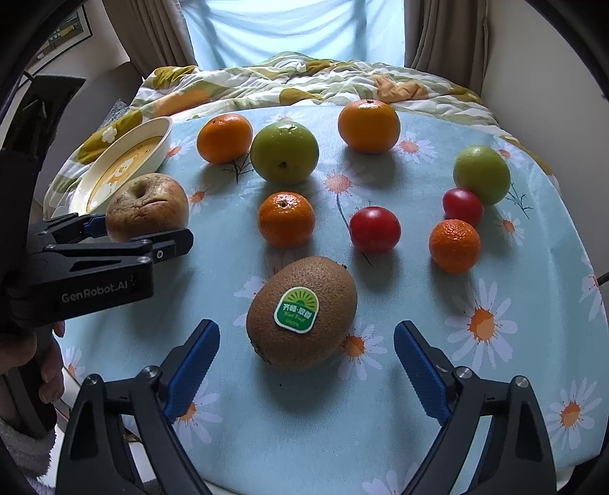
Input: Give me the difference in range between the rumpled quilt at (304, 80) and point (432, 410), the first being farther. Answer in centimetres. Reply in plain English.
Output: Compared with point (432, 410), the rumpled quilt at (304, 80) is farther from the lens by 69.7 cm.
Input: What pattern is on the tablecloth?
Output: White daisies with orange centers
Input: What's farther from the viewpoint: point (272, 150) or point (437, 294)? Reply in plain English.
Output: When point (272, 150) and point (437, 294) are compared by camera distance, the farther is point (272, 150).
Input: How far does the camera sit from point (172, 374)? Answer in centimetres. Reply in plain English.
Output: Looking through the camera, point (172, 374) is about 6.4 cm away.
Input: State how much farther from the camera the apple at (146, 206) is than the brown kiwi at (301, 312). Answer in centimetres. Reply in plain English.
Output: The camera's distance to the apple at (146, 206) is greater than its distance to the brown kiwi at (301, 312) by 2.3 cm.
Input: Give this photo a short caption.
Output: Assorted fruit on a table near a bed
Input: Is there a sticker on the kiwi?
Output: Yes, the kiwi has a green and white sticker on it.
